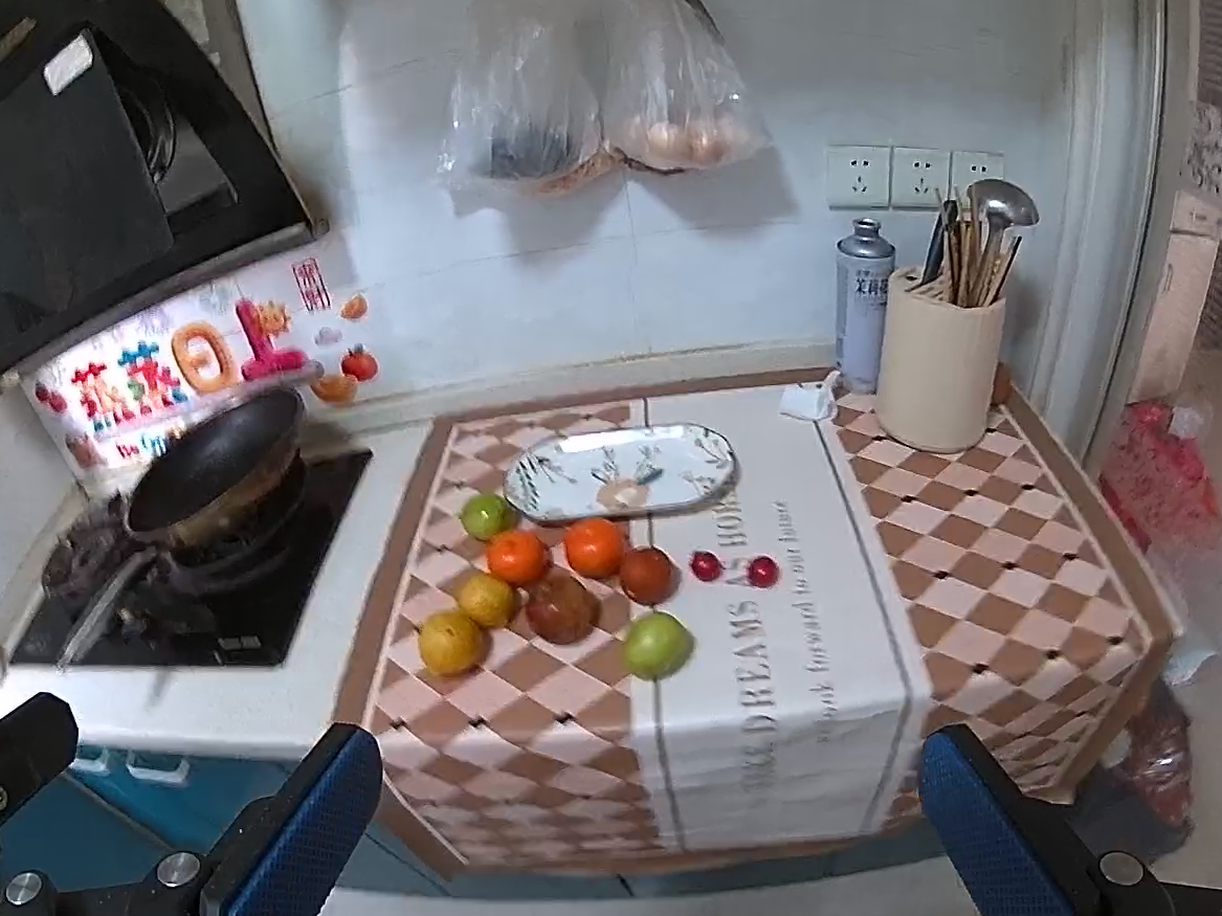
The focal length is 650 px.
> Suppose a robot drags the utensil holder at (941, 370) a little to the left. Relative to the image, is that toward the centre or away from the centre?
toward the centre
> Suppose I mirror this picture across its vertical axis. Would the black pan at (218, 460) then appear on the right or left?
right
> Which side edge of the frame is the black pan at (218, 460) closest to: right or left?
left
